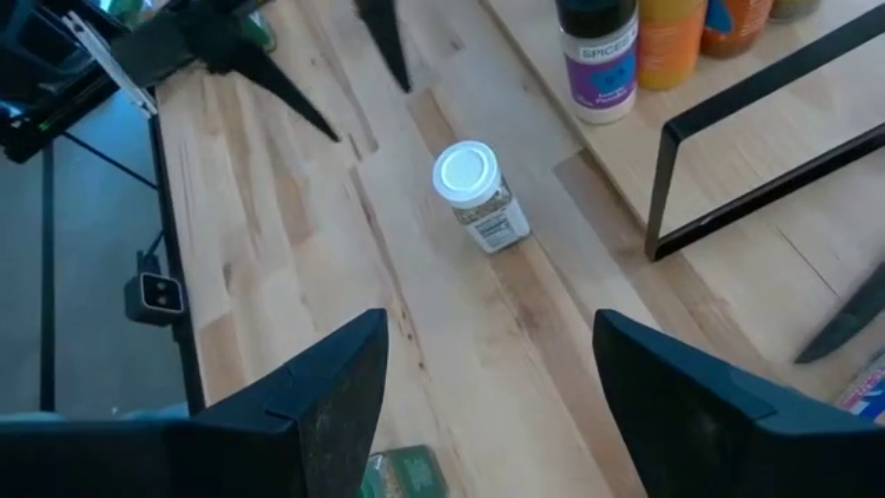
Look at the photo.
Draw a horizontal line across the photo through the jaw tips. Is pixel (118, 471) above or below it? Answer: below
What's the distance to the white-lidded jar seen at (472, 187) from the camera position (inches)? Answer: 11.3
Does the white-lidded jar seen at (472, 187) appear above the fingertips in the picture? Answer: yes
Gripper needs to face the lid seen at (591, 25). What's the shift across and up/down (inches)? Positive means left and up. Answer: -2.7, 3.4
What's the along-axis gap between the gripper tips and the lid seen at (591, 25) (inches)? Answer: 7.3
